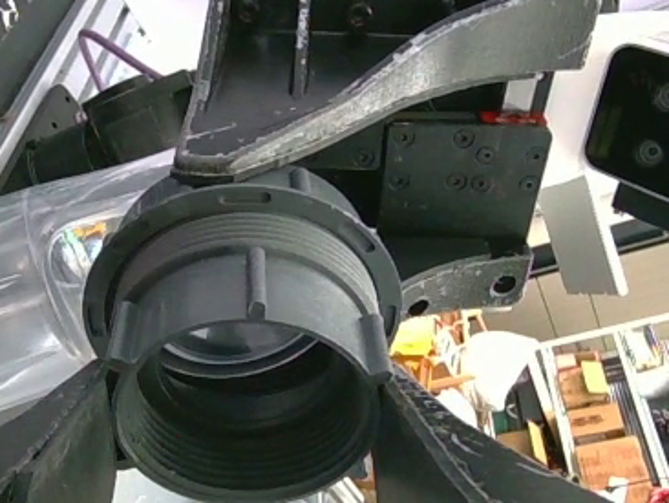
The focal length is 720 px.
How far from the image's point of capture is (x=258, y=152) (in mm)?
147

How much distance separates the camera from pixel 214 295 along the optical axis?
0.121 m

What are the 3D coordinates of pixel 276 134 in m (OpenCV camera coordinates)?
(-0.012, -0.025, 0.151)

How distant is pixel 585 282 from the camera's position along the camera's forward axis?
3.518 feet

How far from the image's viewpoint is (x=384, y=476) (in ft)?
0.412

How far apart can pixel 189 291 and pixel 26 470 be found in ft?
0.160

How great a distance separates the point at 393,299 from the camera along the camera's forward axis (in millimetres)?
160

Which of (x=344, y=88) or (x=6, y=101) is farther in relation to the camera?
(x=6, y=101)

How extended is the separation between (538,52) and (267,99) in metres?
0.078

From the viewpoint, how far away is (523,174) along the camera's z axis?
0.766 ft

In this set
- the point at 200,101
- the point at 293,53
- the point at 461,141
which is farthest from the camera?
the point at 461,141

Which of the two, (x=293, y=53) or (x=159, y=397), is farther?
(x=293, y=53)

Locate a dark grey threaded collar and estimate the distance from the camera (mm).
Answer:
(240,383), 157 mm

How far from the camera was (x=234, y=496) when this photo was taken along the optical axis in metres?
0.141

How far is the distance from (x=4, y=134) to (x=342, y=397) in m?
0.467

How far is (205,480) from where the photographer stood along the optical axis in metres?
0.141

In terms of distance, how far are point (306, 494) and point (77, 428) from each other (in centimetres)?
5.3

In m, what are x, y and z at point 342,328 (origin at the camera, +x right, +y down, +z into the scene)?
(0.001, 0.014, 0.127)
